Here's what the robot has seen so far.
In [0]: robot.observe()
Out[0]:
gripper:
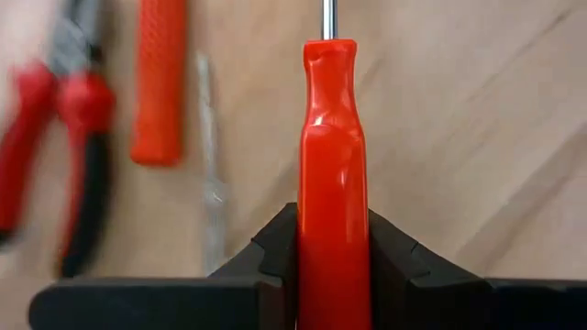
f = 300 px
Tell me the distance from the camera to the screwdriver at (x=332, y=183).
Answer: about 8.2 cm
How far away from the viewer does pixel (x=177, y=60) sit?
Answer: about 14.1 cm
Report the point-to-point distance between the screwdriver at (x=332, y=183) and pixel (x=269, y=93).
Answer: about 7.5 cm
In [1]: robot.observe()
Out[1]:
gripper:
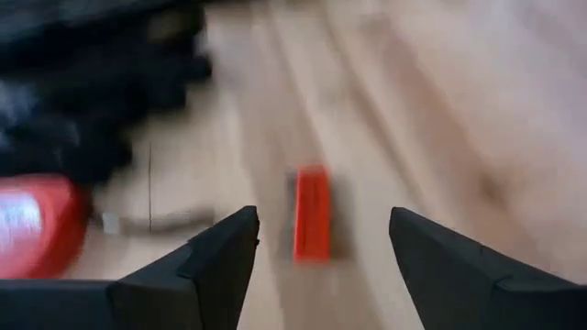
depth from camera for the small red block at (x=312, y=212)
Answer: about 15.8 cm
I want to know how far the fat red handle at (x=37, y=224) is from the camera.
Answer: about 15.1 cm
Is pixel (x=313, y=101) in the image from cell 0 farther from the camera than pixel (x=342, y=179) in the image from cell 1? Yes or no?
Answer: no
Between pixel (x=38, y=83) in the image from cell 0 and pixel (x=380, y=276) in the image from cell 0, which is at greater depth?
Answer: pixel (x=38, y=83) in the image from cell 0
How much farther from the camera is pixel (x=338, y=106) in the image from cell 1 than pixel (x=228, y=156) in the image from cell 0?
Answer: 4.1 cm
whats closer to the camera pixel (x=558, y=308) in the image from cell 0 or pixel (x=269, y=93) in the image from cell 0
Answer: pixel (x=558, y=308) in the image from cell 0
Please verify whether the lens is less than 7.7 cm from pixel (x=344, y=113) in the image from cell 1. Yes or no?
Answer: no
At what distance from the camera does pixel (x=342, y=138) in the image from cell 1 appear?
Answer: about 18.2 cm
